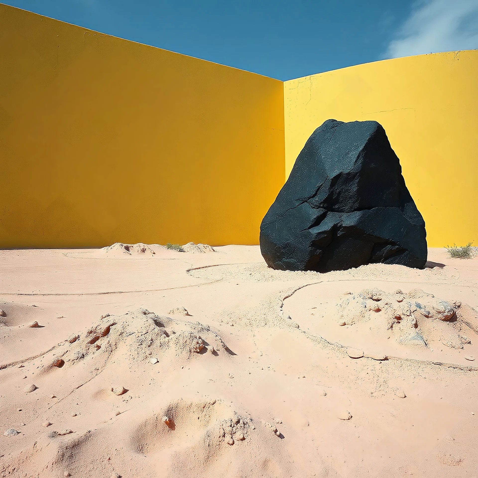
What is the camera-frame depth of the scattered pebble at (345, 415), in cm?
176.5
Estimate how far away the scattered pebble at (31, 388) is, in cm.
184.8
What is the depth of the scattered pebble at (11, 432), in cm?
149.1
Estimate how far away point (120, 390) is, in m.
1.838
